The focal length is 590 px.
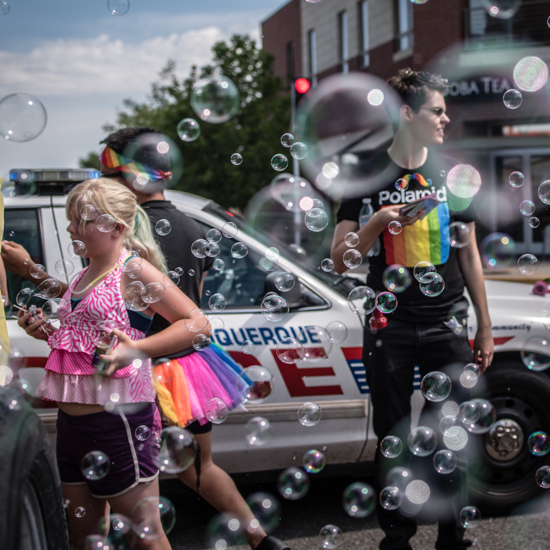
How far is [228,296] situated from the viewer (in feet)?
10.5

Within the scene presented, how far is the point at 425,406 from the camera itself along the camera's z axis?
2773mm

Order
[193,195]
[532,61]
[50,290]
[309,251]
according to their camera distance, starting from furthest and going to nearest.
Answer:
1. [309,251]
2. [532,61]
3. [193,195]
4. [50,290]

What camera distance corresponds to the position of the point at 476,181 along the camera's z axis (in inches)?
98.8

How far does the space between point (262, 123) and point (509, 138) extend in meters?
6.62

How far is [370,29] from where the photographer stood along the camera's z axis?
53.8 ft

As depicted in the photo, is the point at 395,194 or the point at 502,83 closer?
the point at 395,194

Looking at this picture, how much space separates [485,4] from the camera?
4.16m

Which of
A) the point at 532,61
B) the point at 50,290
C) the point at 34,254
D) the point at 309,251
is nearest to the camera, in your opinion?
the point at 50,290

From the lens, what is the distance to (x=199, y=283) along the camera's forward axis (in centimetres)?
254

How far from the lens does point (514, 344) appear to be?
2990 millimetres

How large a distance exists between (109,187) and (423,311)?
1347 millimetres

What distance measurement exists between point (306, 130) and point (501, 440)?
5.18 m

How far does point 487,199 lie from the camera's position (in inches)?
603

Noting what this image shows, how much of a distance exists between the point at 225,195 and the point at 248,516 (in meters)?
9.97

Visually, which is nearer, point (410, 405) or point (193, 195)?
point (410, 405)

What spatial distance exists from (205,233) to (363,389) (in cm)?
111

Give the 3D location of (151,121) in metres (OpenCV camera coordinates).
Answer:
(-4.26, -5.30, 20.52)

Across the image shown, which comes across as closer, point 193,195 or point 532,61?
point 193,195

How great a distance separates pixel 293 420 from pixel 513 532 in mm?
1181

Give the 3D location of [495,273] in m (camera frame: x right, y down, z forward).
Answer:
(3.03, -0.02, 8.18)

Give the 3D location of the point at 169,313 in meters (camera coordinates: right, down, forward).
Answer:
(-0.36, 0.13, 2.04)

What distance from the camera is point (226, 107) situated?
328cm
